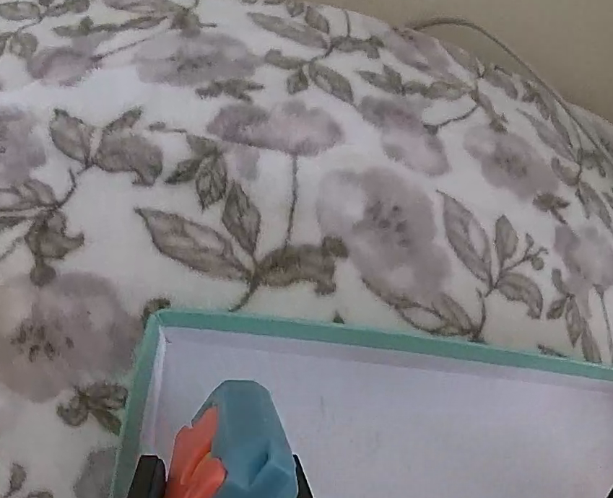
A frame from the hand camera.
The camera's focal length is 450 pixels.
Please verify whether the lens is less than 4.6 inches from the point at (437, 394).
Nope

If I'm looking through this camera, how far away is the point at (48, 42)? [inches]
Maybe 9.9 inches.

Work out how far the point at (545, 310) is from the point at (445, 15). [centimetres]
26.4 centimetres

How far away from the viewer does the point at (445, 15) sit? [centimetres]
It's roughly 34.2 centimetres from the lens.

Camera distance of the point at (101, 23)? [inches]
It's 10.5 inches away.

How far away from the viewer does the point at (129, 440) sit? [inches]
About 5.1 inches from the camera.

